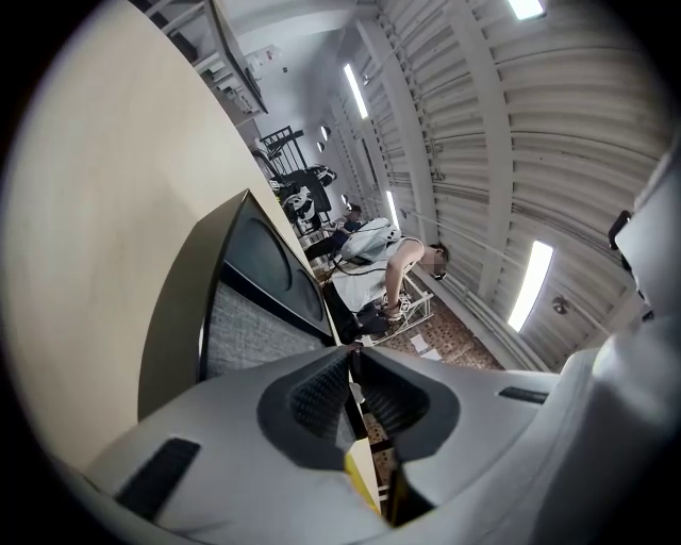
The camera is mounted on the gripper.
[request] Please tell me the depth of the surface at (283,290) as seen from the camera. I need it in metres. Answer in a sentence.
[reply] Looking through the camera, the surface at (283,290) is about 0.150m away.
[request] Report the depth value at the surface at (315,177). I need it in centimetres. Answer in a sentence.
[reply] Looking through the camera, the surface at (315,177) is about 136.7cm away.
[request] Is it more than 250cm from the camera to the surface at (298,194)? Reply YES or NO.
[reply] NO.
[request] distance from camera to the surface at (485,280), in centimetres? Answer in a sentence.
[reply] The surface at (485,280) has a depth from the camera of 208.7cm.
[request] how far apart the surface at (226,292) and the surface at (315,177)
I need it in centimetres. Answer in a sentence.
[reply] The distance of the surface at (226,292) from the surface at (315,177) is about 155.7cm.
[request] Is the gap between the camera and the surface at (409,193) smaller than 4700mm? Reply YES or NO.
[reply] YES.
